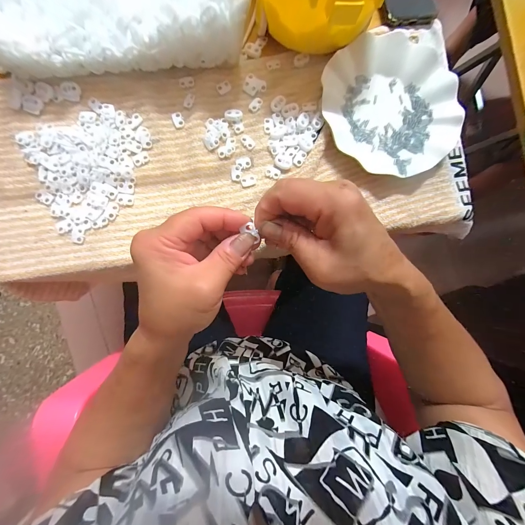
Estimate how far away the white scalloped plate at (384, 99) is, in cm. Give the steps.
Edge pixels: (399, 28), (400, 178)
Actual span ≈ 19.4 cm
Span in pixels = √((400 - 399)² + (178 - 28)²) = 150 px
Focal length ≈ 250 px
Depth = focal length · actual span / span in pixels = 250 · 19.4 / 150 = 32.3 cm
